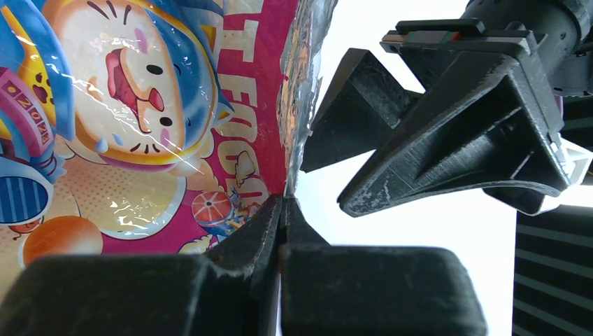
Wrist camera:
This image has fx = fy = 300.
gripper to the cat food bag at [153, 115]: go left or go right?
left
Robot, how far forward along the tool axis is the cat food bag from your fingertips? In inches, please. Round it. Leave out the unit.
1
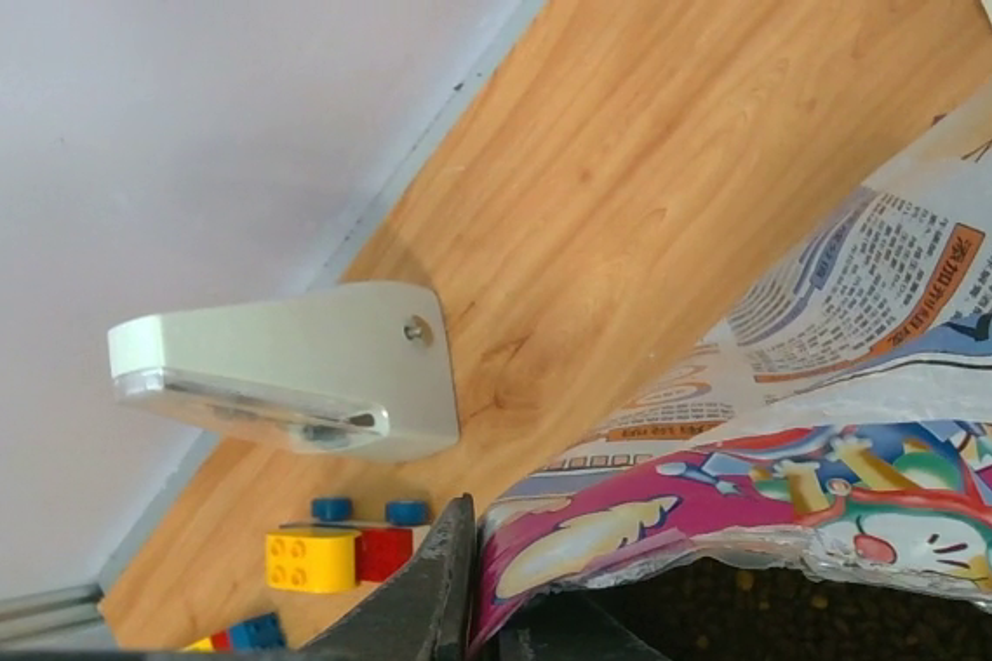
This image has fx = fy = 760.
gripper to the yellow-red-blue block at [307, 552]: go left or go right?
left
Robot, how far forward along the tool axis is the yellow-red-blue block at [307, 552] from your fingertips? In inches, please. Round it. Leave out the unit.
5
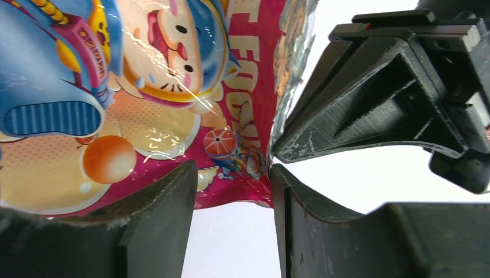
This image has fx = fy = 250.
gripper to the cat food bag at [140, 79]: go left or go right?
left
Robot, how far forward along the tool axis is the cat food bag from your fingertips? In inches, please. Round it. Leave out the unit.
1
